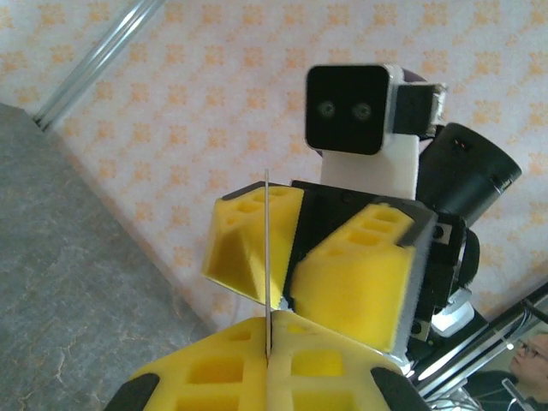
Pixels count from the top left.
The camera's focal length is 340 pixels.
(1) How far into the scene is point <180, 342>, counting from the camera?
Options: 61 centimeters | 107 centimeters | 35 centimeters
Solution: 61 centimeters
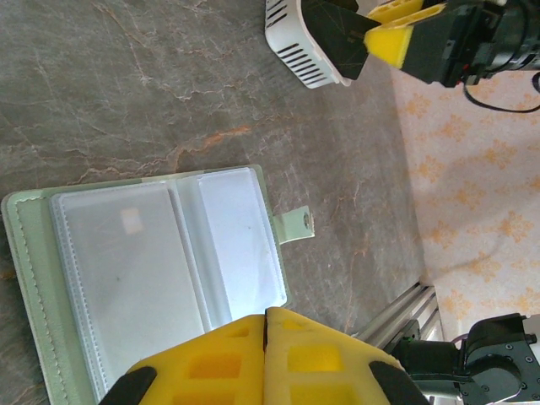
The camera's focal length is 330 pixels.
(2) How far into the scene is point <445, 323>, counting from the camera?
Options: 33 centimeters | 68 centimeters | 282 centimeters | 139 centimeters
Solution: 68 centimeters
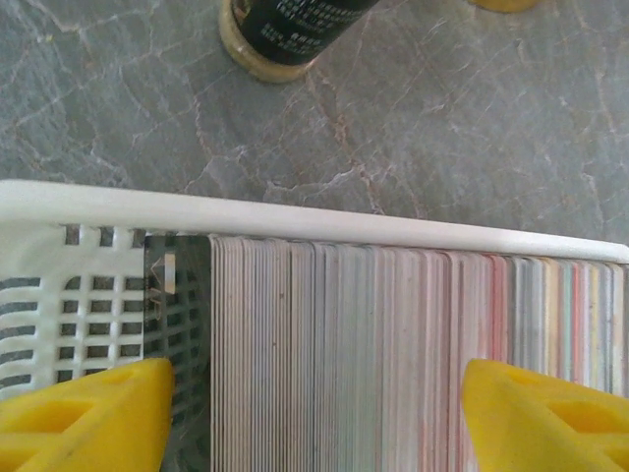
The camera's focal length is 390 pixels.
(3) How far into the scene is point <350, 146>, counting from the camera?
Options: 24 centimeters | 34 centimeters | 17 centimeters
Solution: 17 centimeters
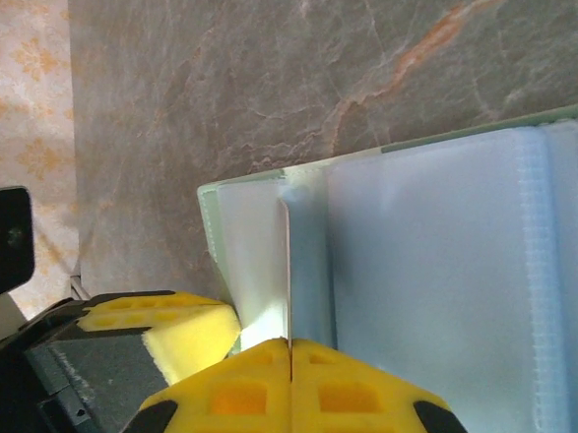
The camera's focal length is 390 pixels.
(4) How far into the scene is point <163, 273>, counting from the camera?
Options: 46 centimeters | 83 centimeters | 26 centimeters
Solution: 26 centimeters
